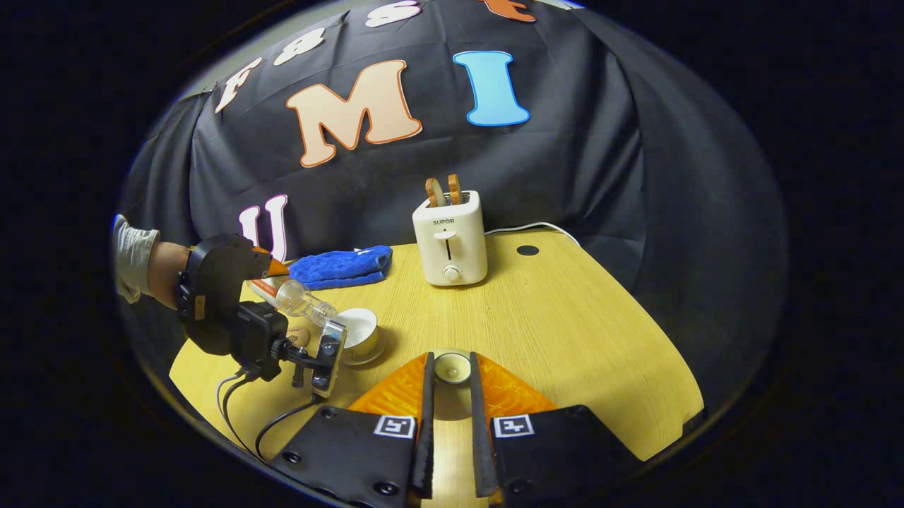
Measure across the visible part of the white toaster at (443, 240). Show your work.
Physical size ≈ 12.4 cm
Edge pixels: (418, 245), (484, 234)
Apparent size = sqrt((484 - 418)^2 + (245 - 234)^2) = 67 px
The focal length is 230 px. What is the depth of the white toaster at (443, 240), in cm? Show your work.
Depth = focal length * physical size / apparent size = 230 * 12.4 / 67 = 42.6 cm
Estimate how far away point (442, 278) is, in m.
0.447
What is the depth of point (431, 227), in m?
0.397
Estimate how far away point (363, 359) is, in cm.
27.8
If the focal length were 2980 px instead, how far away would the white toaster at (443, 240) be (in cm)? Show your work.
Depth = focal length * physical size / apparent size = 2980 * 12.4 / 67 = 551.5 cm
